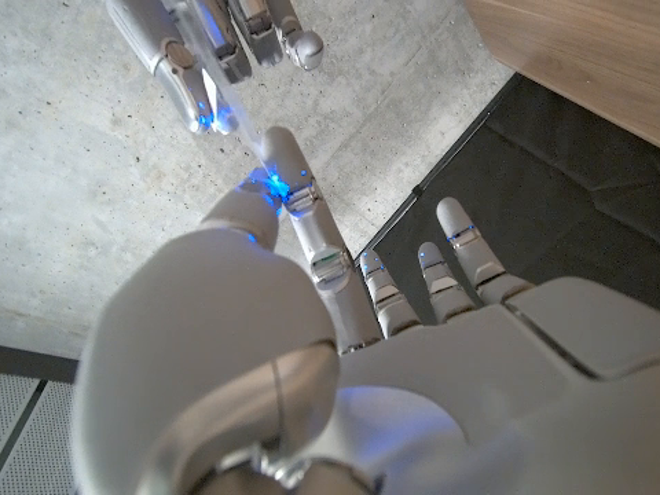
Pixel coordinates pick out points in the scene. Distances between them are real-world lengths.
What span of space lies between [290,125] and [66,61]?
1.398 feet

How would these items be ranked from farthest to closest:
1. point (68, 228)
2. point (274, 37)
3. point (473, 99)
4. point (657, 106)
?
point (68, 228)
point (473, 99)
point (657, 106)
point (274, 37)

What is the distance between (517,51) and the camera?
564mm

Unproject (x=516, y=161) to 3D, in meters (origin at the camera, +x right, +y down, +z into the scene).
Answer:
(0.370, -0.156, 0.573)

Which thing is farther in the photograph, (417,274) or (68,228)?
(68,228)

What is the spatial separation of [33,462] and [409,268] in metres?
1.20

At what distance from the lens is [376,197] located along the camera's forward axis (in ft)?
2.96

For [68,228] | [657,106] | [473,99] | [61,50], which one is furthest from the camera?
[68,228]

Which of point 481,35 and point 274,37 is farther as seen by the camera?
point 481,35

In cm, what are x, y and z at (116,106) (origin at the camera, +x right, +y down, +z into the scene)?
(-44.6, -27.3, 71.1)

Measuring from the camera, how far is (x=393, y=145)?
0.81 metres

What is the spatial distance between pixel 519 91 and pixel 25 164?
1.11 m

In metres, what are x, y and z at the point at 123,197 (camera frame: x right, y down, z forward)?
(-0.510, -0.114, 0.834)

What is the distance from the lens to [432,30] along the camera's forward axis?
0.67 meters

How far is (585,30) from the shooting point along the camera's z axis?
1.170 feet

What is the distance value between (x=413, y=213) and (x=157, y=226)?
0.69 m

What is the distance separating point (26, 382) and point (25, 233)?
0.52 meters

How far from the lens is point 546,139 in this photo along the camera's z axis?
0.54m

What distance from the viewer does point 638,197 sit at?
0.38 meters

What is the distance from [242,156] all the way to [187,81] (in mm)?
666

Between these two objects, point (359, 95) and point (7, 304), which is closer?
point (359, 95)

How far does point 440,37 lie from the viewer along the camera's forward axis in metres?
0.68

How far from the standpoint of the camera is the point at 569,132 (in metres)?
0.50
